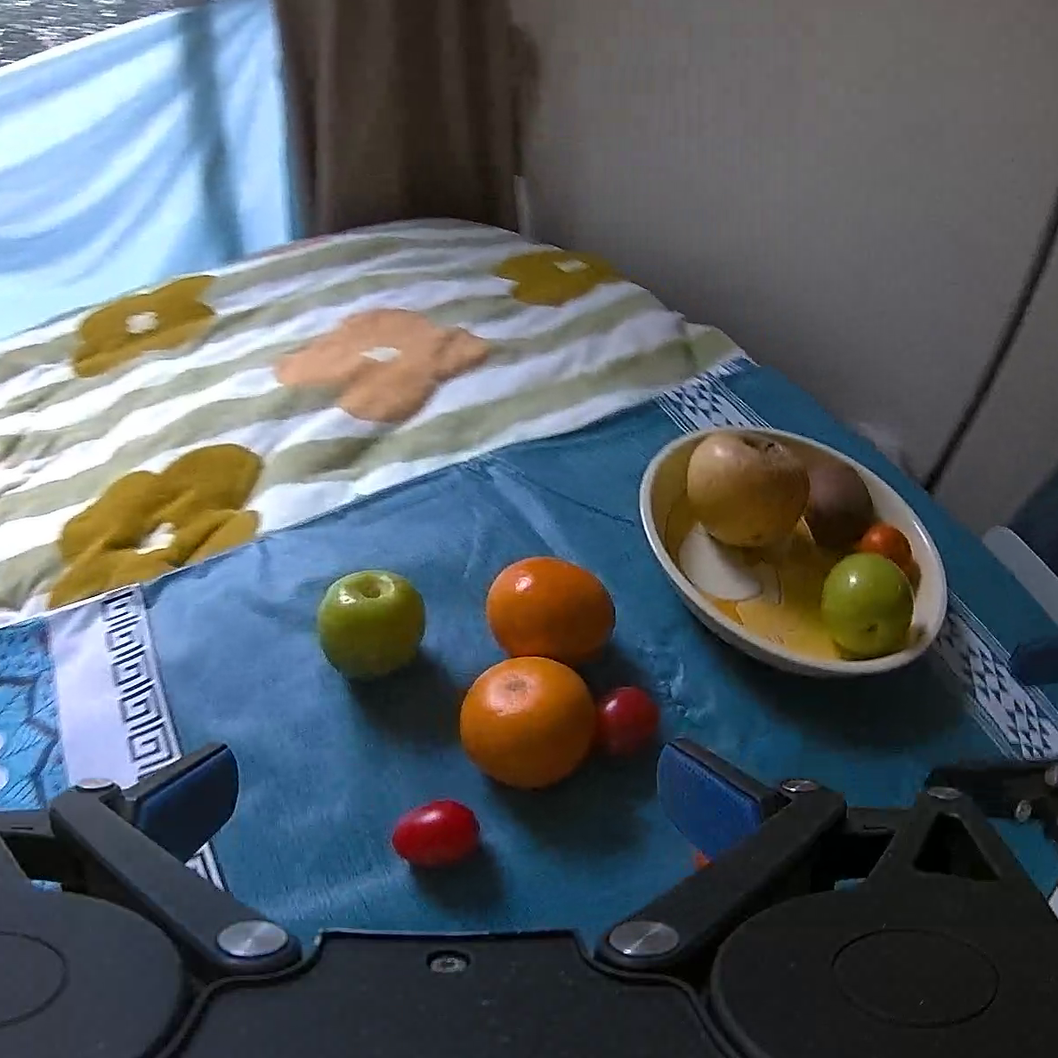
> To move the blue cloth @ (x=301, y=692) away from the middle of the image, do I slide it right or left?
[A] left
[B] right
A
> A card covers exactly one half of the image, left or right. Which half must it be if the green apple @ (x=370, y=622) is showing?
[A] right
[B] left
A
